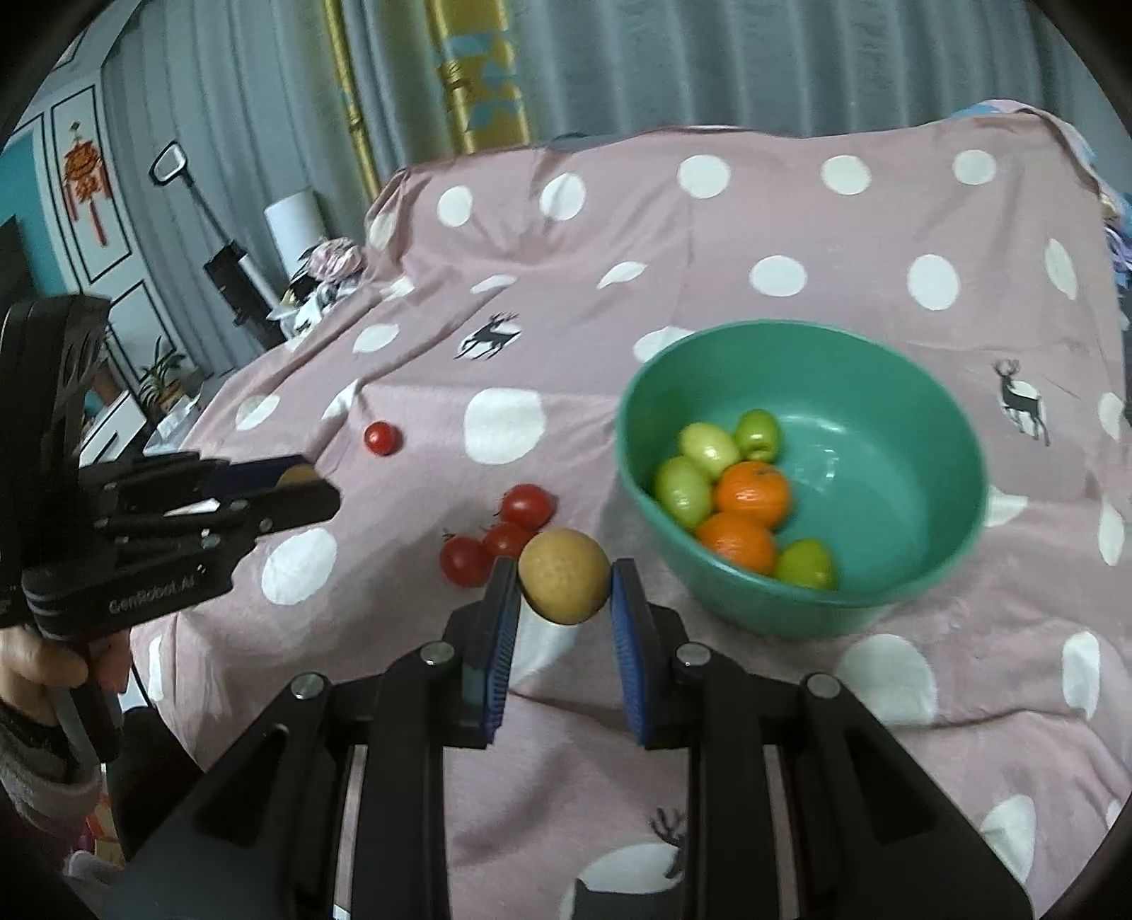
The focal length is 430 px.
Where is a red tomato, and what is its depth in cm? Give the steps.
Position in the image: (528, 506)
Edge pixels: (503, 496), (553, 515)
Size in pixels = √((553 - 503)² + (515 - 496)²) = 53 px
Real size ≈ 3.2 cm
Depth = focal length · real size / size in pixels = 430 · 3.2 / 53 = 26.0 cm
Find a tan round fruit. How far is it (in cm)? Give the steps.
Position in the image: (564, 567)
Edge pixels: (564, 529), (564, 624)
Size in pixels = 624 - 529 = 95 px
Real size ≈ 2.5 cm
Depth = focal length · real size / size in pixels = 430 · 2.5 / 95 = 11.3 cm
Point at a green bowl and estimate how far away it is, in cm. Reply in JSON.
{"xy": [882, 458], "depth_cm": 23.7}
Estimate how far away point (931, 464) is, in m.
0.196
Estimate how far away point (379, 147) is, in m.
0.834
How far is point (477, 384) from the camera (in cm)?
39.4
